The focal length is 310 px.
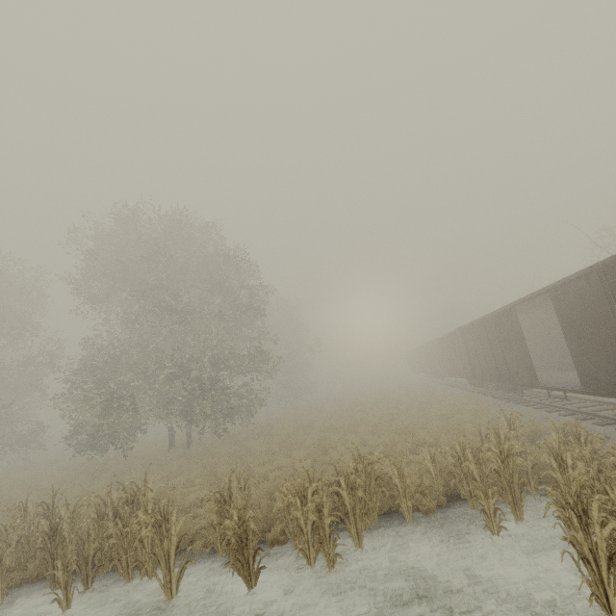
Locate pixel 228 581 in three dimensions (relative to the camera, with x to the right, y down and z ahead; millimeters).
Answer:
(-1704, 5876, 6609)

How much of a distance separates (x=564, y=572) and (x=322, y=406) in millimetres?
27808

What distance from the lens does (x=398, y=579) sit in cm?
586

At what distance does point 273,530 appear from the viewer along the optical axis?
24.9 feet

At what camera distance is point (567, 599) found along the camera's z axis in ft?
16.0

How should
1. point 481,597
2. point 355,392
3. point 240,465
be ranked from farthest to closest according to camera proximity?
point 355,392
point 240,465
point 481,597

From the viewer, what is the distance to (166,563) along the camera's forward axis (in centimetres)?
619

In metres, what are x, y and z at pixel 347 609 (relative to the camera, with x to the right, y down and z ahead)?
(0.70, 5.28, 5.39)

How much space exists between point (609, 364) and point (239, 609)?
11.0m

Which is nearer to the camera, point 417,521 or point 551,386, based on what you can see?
point 417,521

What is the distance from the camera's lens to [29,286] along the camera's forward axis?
86.9 feet

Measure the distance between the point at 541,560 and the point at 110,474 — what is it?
19.4m

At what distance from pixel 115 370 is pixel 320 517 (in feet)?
60.8

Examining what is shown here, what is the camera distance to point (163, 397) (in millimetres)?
22703

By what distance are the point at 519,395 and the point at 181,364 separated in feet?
63.2

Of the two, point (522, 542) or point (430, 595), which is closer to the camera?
point (430, 595)

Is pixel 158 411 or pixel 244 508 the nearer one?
pixel 244 508

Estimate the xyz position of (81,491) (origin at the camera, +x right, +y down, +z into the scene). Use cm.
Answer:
(-1053, 852, 1431)

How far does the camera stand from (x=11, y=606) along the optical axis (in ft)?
23.0

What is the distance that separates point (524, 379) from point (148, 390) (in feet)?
64.5

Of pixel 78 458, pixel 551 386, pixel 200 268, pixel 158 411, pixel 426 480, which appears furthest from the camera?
pixel 78 458

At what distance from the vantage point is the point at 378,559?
6.51 meters

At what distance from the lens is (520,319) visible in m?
19.9
